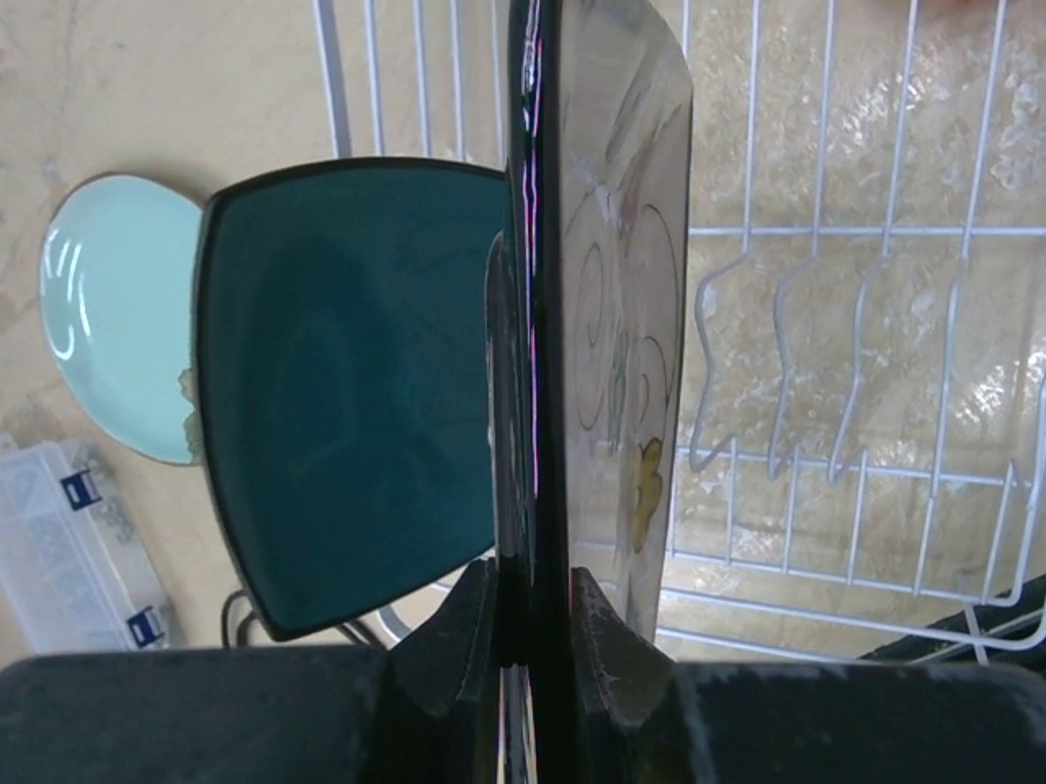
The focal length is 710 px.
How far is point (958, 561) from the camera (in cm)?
35.3
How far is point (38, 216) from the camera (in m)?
0.51
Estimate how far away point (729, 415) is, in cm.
37.2
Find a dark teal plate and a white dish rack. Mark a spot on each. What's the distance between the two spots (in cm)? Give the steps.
Dark teal plate: pixel (342, 387), depth ~ 27.1 cm
White dish rack: pixel (448, 33), depth ~ 36.8 cm
Offset in the image plane ~ 18.9 cm
Depth offset = 36.8 - 27.1 = 9.7 cm
Distance = sqrt(offset in the image plane**2 + depth offset**2) = sqrt(18.9**2 + 9.7**2) = 21.2 cm
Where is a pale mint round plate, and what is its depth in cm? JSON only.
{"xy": [116, 273], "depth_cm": 48.3}
